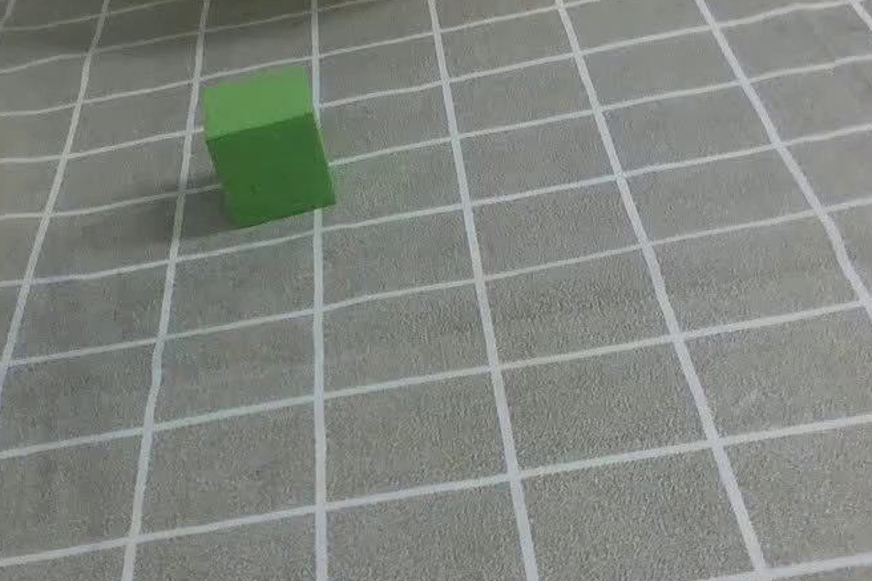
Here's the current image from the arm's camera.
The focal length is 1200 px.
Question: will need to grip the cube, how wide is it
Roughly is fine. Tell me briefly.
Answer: Approximately 35 millimeters.

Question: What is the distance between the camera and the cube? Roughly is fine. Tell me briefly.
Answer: The depth is 384 millimeters.

